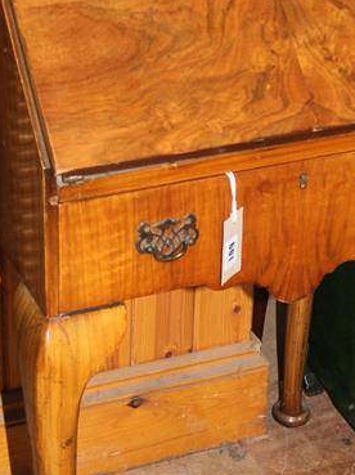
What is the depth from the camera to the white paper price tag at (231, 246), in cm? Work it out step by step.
Opposite edges: (233, 212), (230, 281)
Actual size across the line of sight ≈ 8.7 cm
Apparent size = √((233 - 230)² + (281 - 212)²) = 69 px
Focal length ≈ 1330 px
Depth = focal length × actual size / apparent size = 1330 × 8.7 / 69 = 167.7 cm
